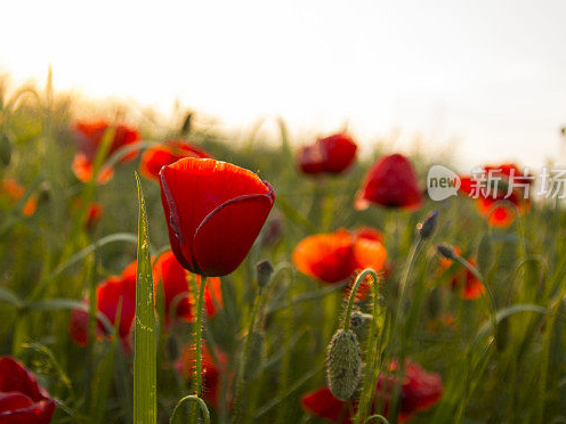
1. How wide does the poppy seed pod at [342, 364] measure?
That'd be about 1.0 cm.
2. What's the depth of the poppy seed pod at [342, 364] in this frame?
Roughly 22.3 cm.
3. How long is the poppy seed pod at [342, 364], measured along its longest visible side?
I'd say 2.0 cm.
